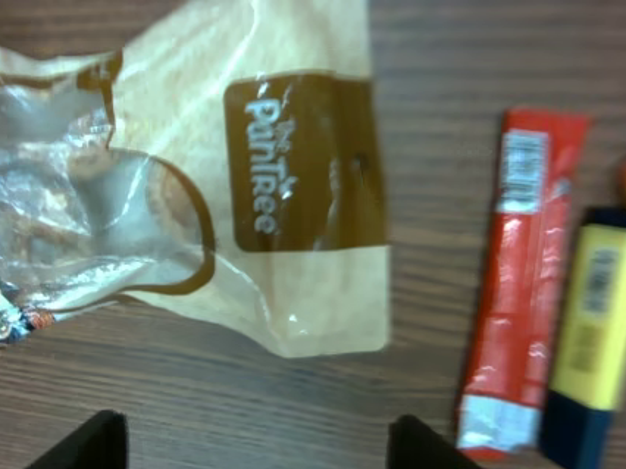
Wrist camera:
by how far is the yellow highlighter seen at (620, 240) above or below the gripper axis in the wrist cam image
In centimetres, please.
Up: 0.2 centimeters.

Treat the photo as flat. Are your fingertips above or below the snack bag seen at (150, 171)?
Below.

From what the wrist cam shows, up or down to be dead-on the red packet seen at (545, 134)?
Up.

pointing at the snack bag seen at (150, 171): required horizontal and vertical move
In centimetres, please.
Left: 4.6 centimeters, up: 2.4 centimeters.

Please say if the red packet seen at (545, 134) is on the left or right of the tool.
Right.

